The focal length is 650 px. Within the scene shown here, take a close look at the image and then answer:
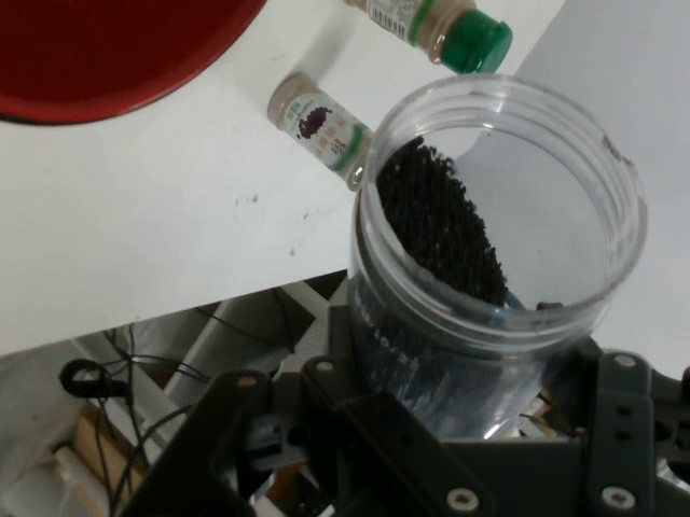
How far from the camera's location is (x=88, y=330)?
41.4cm

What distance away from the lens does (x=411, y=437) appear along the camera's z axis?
4.23 inches

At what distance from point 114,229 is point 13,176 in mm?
82

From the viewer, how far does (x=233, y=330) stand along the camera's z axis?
1442 millimetres

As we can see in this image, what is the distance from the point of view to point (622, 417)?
118 millimetres

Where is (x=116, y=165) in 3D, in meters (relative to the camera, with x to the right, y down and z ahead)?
(-0.117, -0.047, 0.334)

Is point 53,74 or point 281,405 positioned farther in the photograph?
point 53,74

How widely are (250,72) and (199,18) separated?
133 mm

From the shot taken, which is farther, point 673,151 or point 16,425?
point 16,425

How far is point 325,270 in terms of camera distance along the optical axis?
2.293 ft

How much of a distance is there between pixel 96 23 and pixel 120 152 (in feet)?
0.358

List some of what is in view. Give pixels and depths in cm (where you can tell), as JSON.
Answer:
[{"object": "bowl", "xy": [119, 54], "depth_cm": 22.6}, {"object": "lidless jar", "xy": [497, 215]}]

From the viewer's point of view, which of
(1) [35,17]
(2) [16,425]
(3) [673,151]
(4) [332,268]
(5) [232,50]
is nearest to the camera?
(1) [35,17]

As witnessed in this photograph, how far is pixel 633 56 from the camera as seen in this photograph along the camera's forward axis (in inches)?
30.61

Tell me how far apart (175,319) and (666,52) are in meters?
1.159

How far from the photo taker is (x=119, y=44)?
228mm

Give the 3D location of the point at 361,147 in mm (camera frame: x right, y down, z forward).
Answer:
(9, -65, 382)

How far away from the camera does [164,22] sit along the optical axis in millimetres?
236
